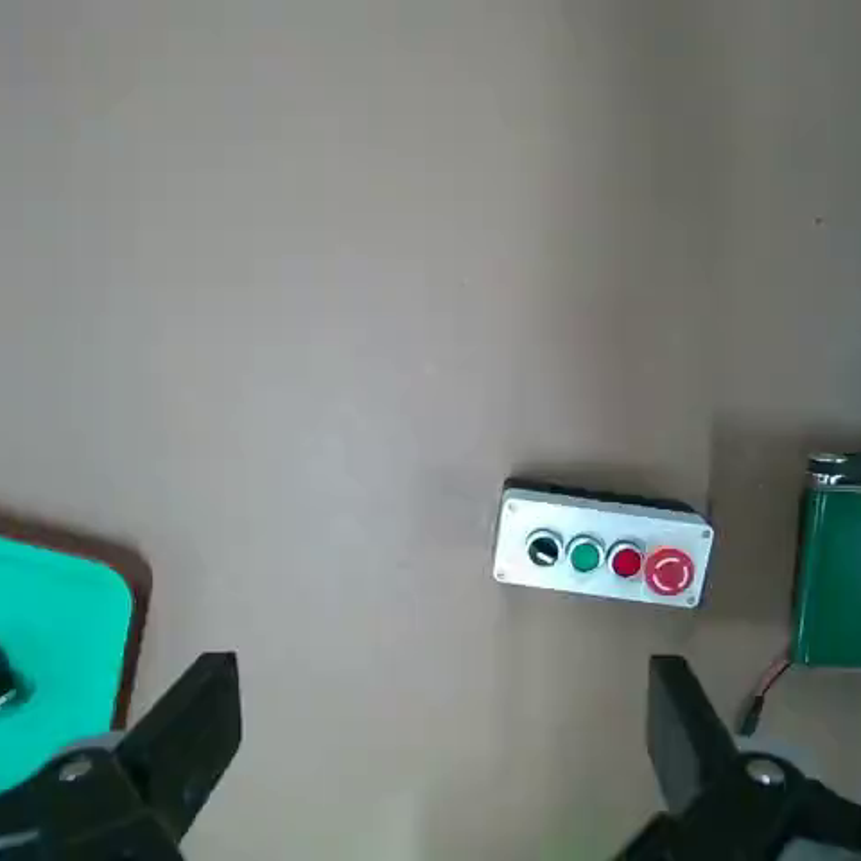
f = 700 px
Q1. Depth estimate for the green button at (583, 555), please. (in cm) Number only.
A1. 55.0

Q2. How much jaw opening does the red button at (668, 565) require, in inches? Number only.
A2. 1.4

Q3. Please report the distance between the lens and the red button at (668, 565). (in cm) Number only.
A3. 54.4

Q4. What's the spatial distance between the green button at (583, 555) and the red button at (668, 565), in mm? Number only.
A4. 66

